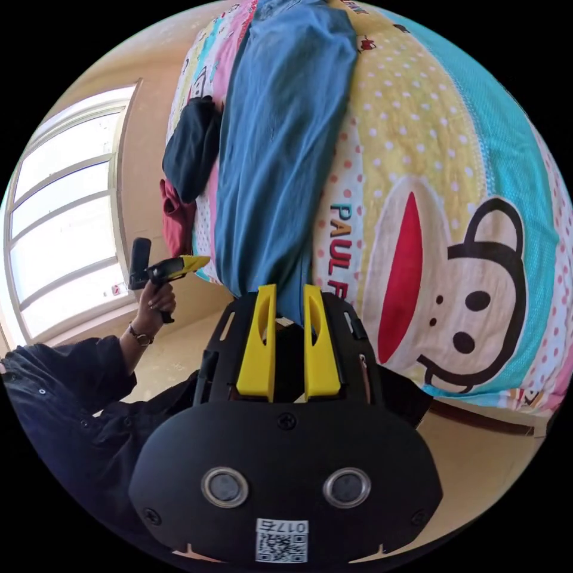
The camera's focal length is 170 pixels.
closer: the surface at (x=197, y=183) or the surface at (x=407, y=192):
surface at (x=407, y=192)
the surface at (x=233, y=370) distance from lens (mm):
66
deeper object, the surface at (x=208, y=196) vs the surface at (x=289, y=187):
surface at (x=208, y=196)
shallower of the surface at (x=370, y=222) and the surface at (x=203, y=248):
surface at (x=370, y=222)
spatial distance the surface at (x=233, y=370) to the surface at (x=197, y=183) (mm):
393
